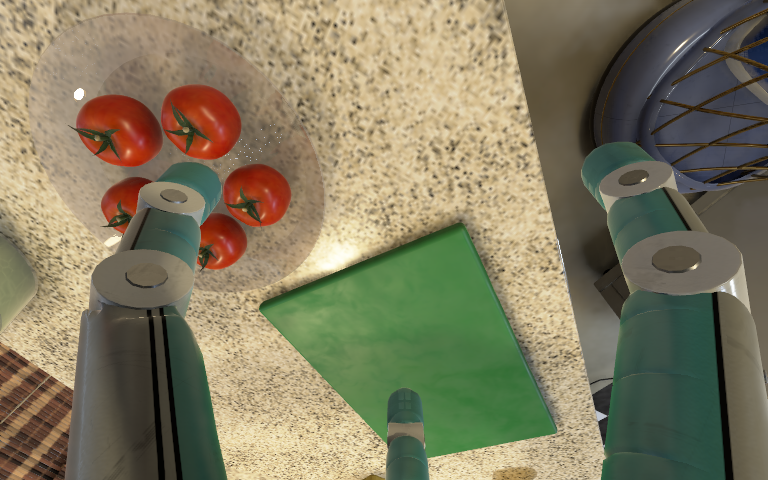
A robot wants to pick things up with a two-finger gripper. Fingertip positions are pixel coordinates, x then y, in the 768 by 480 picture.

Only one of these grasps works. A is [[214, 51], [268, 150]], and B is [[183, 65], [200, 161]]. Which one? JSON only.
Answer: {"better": "B", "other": "slips"}

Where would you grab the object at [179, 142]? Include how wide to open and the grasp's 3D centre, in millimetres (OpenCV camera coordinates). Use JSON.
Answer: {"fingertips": [[177, 69], [236, 163]], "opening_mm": 78, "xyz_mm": [-142, -98, 265]}

